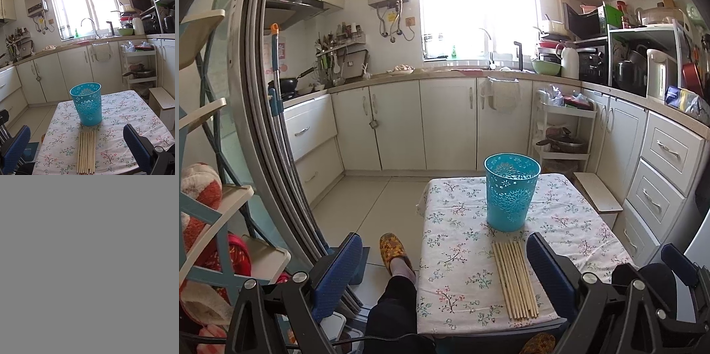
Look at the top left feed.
**Not the pixel distance, the real one: how far is the turquoise perforated plastic cup at column 87, row 105 from the floral-print cloth at column 123, row 118? Round it.**
about 0.18 metres

**Can u tell how long the turquoise perforated plastic cup at column 87, row 105 is
Round it.**
about 0.19 metres

**Jaw opening for the turquoise perforated plastic cup at column 87, row 105? Round it.**
about 0.11 metres

